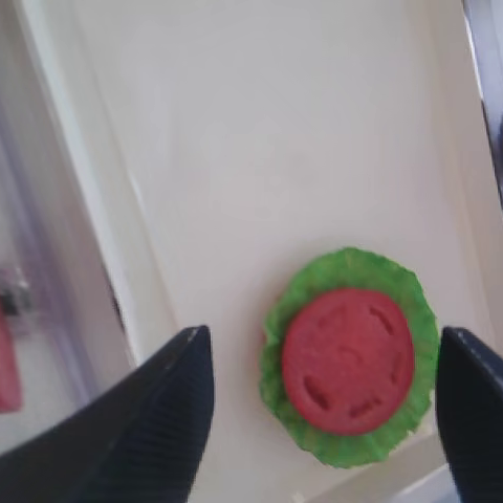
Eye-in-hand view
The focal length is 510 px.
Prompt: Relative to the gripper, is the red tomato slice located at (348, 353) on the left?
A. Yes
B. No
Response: B

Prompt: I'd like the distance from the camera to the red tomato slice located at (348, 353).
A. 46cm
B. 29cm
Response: B

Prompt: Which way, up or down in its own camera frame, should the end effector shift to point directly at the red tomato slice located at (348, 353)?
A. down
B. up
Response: A

